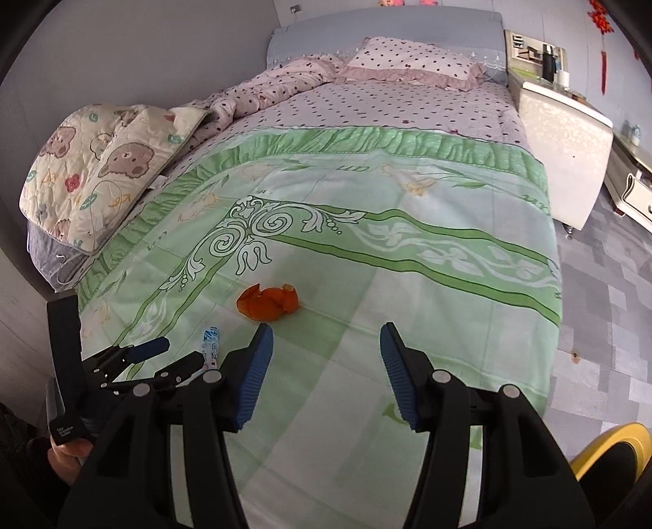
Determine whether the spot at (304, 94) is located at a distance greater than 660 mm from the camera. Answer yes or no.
Yes
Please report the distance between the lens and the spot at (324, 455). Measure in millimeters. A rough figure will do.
171 mm
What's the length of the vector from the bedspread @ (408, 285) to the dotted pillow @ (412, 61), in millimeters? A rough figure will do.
1400 mm
